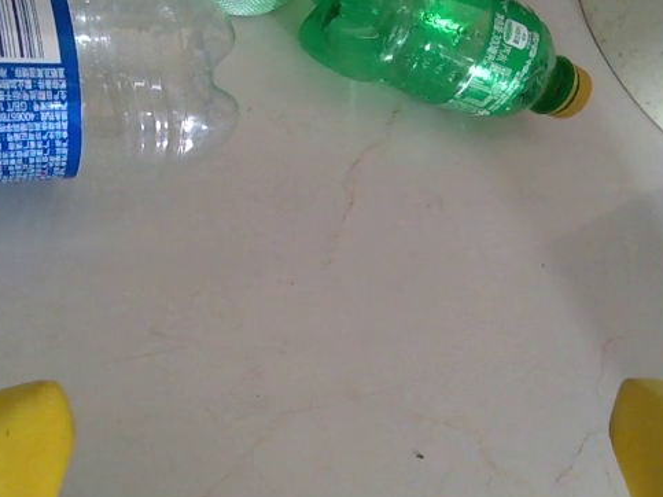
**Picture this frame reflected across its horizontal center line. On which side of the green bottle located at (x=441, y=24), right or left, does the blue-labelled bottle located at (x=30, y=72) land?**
left

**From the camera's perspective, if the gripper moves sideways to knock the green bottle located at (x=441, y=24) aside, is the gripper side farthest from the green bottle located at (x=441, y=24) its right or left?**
left

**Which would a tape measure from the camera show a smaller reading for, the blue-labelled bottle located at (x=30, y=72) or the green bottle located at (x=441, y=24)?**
the blue-labelled bottle

